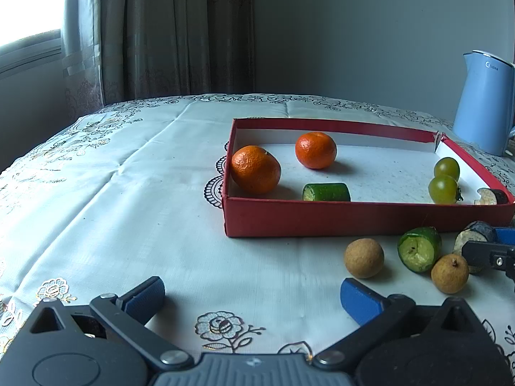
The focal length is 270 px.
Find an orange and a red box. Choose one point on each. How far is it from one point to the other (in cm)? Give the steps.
Orange: at (255, 170), depth ~ 21.6 cm
Red box: at (385, 164), depth ~ 30.1 cm
Gap in the image plane ~ 16.4 cm
Depth gap = 30.1 - 21.6 = 8.5 cm
Distance = sqrt(gap in the image plane**2 + depth gap**2) = sqrt(16.4**2 + 8.5**2) = 18.5 cm
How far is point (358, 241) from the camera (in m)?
0.161
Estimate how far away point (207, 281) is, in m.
0.160
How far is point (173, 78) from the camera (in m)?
0.812
